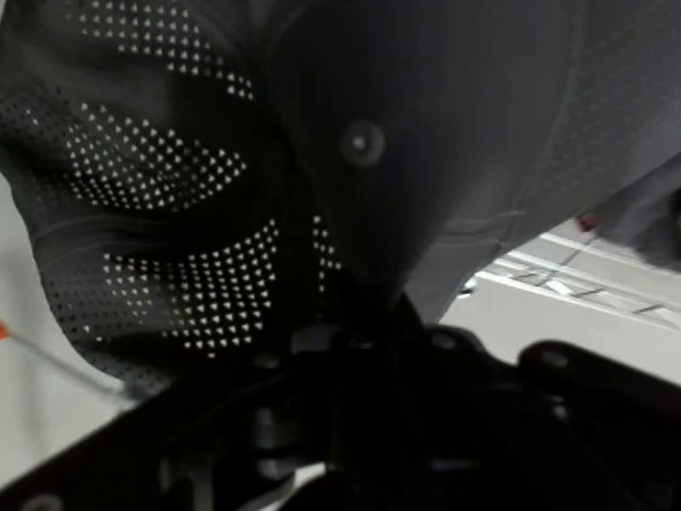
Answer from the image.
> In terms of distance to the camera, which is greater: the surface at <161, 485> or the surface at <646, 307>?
surface at <646, 307>
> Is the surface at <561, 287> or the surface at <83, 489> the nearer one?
surface at <83, 489>
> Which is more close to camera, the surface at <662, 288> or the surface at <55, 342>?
surface at <662, 288>
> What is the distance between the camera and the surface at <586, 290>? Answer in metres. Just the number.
0.639
